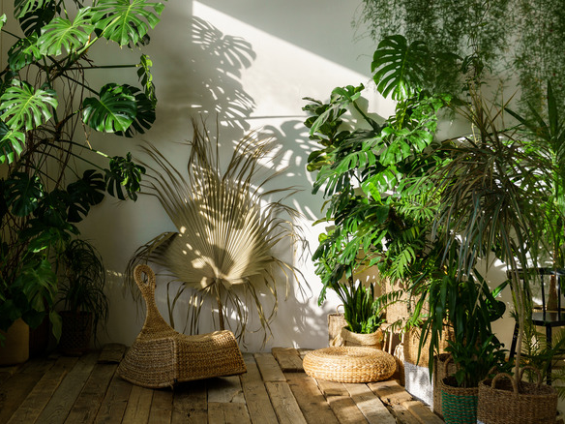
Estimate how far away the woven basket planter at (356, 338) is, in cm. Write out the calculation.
Opposite edges: (330, 340), (382, 342)
True span ≈ 32.5 cm
Span in the image = √((382 - 330)² + (342 - 340)²) = 52 px
Focal length ≈ 680 px
Depth = focal length × true span / span in the image = 680 × 32.5 / 52 = 425.0 cm
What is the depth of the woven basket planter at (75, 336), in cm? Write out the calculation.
Opposite edges: (75, 311), (75, 356)
True span ≈ 30.2 cm
Span in the image = 356 - 311 = 45 px
Depth = focal length × true span / span in the image = 680 × 30.2 / 45 = 456.4 cm
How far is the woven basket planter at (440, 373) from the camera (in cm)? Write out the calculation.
Opposite edges: (444, 352), (442, 416)
True span ≈ 31.1 cm
Span in the image = √((444 - 442)² + (416 - 352)²) = 64 px
Depth = focal length × true span / span in the image = 680 × 31.1 / 64 = 330.4 cm
